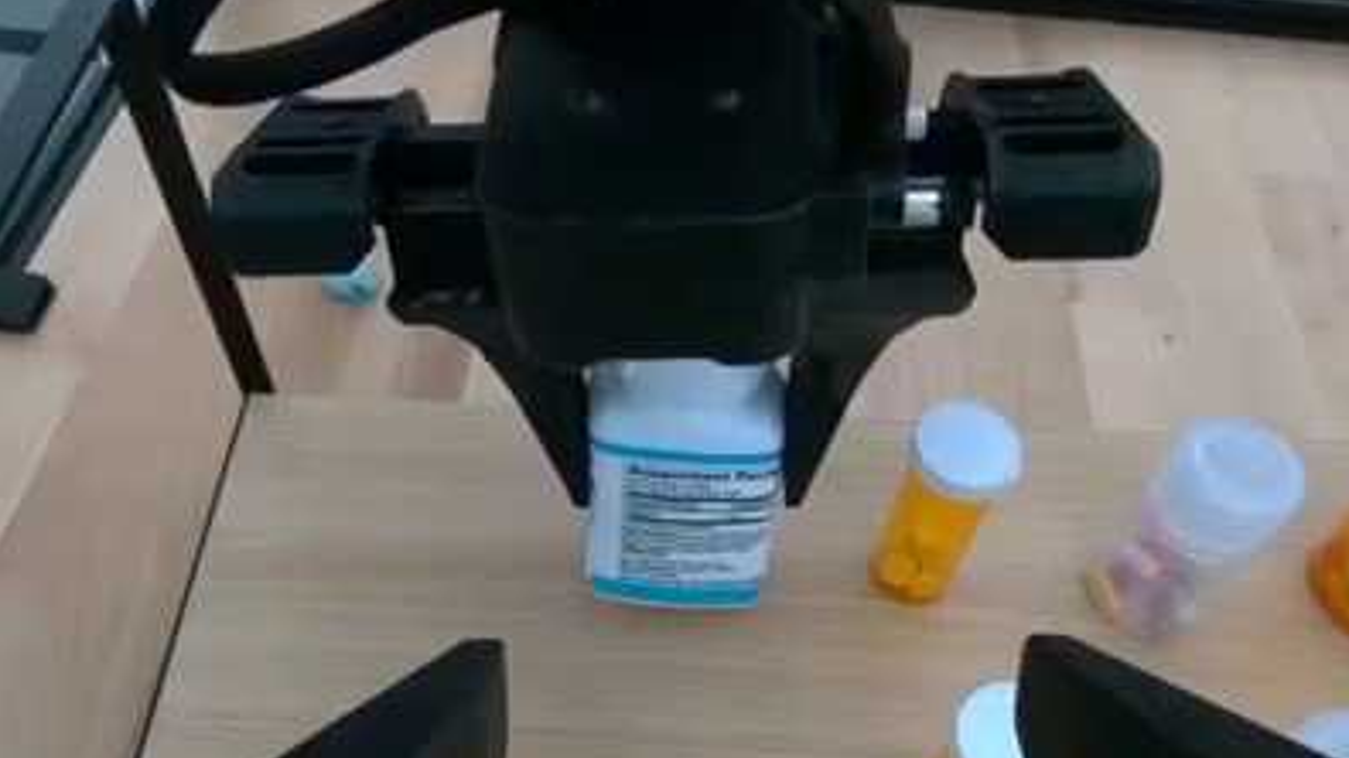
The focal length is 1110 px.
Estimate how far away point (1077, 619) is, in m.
0.312
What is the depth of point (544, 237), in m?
0.156
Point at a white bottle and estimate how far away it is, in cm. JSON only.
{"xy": [684, 414], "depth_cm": 25.4}
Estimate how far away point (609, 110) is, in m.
0.163
